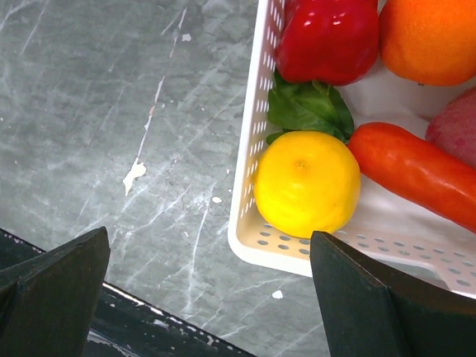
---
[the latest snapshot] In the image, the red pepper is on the right.
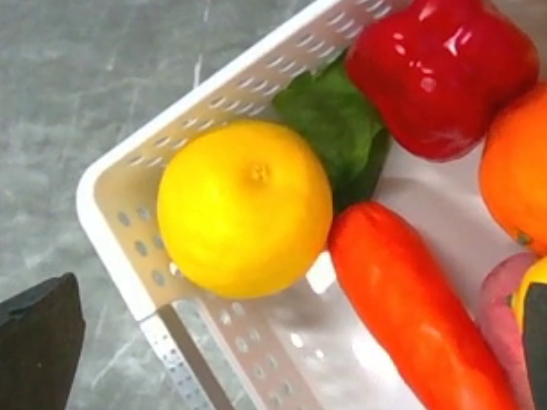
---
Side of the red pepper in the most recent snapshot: right.
